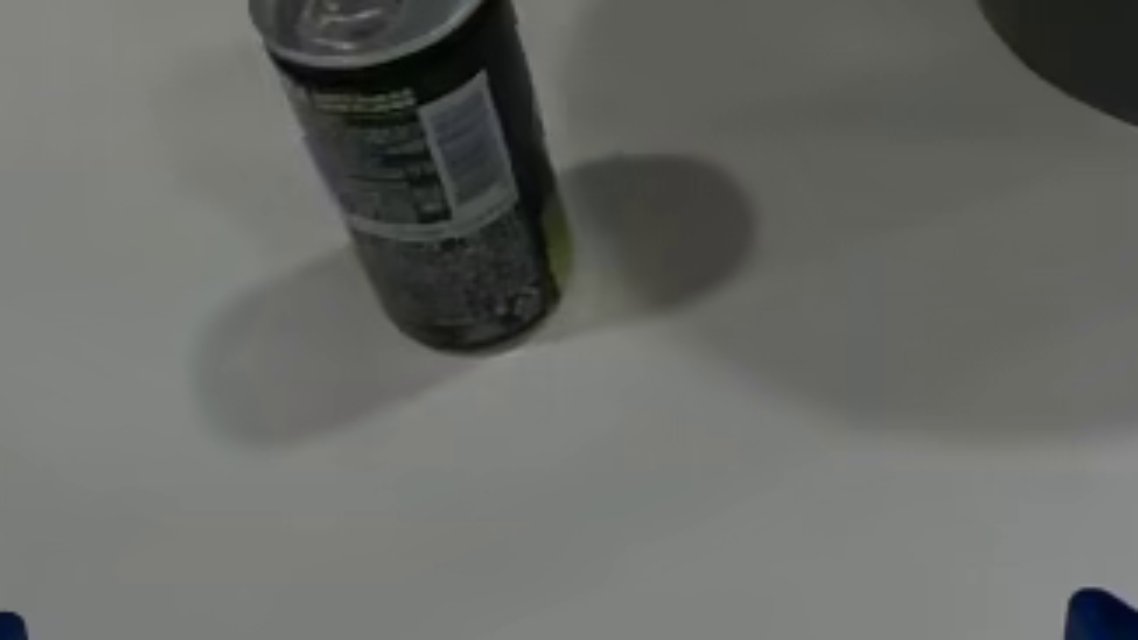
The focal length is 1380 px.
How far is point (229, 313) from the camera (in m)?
0.37
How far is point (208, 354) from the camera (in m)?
0.36
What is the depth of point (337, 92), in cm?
27.5
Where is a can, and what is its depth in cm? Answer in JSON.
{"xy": [418, 124], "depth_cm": 28.1}
